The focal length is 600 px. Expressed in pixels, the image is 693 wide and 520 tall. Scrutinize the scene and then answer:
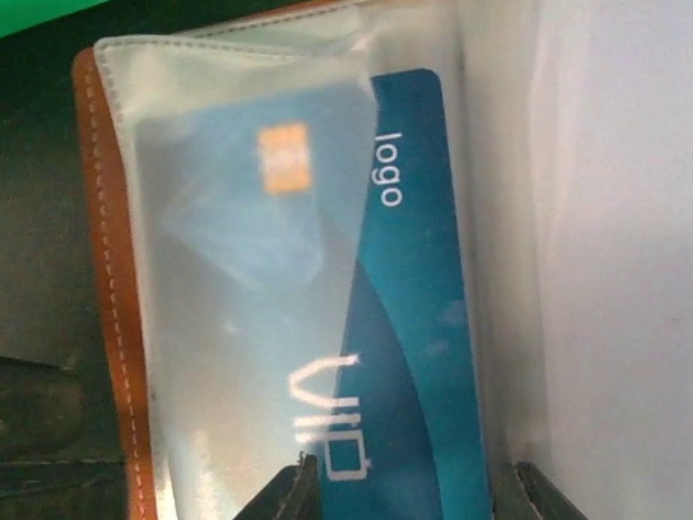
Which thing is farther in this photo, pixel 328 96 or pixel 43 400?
pixel 43 400

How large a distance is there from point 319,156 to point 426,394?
0.137 ft

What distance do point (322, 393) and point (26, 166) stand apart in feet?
0.30

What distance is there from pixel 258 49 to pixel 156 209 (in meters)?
0.03

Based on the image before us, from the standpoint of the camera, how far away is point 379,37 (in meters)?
0.10

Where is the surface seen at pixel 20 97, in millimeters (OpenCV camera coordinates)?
(-73, -37, 141)

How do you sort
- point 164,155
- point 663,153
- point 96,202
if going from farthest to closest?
1. point 96,202
2. point 164,155
3. point 663,153

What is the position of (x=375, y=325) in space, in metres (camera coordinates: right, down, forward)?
(0.005, 0.010, 0.094)

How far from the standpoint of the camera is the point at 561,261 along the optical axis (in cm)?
8.9

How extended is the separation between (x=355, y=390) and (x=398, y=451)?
0.039 feet

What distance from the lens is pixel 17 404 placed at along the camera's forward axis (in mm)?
115

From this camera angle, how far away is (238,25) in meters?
0.10

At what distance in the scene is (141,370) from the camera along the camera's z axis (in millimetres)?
125

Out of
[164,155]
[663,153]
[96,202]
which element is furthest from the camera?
[96,202]

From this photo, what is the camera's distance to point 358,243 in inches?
3.77

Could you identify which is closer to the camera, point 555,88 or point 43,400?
point 555,88

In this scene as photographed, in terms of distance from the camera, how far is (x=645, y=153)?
3.39 inches

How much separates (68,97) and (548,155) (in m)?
0.10

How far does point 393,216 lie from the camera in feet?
0.31

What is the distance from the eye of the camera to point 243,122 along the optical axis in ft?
0.34

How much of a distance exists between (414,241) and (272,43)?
4.2cm

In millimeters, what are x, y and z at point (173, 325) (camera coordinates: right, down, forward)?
(-31, 12, 109)

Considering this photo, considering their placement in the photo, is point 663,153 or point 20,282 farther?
point 20,282
